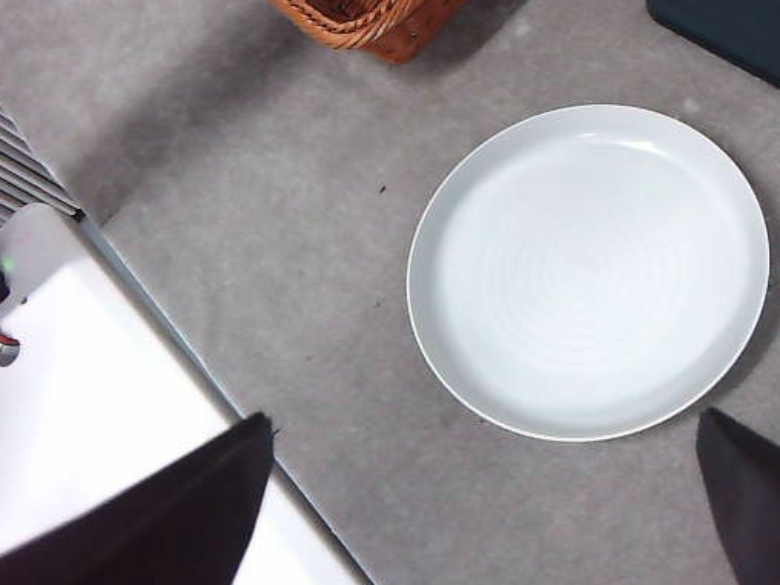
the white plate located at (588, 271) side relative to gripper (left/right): right
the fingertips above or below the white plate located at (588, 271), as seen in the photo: below
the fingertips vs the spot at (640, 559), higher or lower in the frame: higher
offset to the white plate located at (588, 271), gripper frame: right 55 mm / down 63 mm / forward 237 mm
